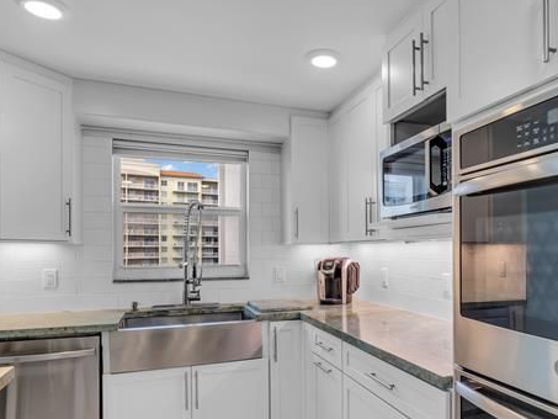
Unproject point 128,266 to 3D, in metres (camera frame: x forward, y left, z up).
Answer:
(3.20, 1.04, -0.42)

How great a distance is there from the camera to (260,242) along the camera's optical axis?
11.2 feet

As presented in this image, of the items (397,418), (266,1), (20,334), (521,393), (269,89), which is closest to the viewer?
(521,393)

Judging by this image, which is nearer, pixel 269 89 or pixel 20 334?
pixel 20 334

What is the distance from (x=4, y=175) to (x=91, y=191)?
2.09 ft

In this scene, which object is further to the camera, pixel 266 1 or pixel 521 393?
pixel 266 1

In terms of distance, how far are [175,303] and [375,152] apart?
5.84 feet

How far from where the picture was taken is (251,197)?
11.3 feet

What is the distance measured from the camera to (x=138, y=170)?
131 inches

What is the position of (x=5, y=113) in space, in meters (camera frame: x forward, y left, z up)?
(2.58, 1.42, 0.48)

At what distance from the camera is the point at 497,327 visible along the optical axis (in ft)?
3.37

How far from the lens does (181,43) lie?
238cm

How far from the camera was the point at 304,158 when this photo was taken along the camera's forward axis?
3211mm

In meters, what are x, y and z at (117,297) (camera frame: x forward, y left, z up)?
(3.09, 1.08, -0.62)

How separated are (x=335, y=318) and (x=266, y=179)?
1.45 metres

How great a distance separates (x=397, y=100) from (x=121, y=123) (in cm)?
190

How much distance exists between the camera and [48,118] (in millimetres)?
2768

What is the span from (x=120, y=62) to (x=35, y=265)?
1397 millimetres

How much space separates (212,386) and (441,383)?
67.6 inches

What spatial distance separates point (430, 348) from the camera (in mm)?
1563

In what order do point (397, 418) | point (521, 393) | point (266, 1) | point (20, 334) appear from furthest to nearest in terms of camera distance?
1. point (20, 334)
2. point (266, 1)
3. point (397, 418)
4. point (521, 393)

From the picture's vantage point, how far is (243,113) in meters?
3.15

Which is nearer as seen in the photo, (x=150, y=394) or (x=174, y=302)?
(x=150, y=394)
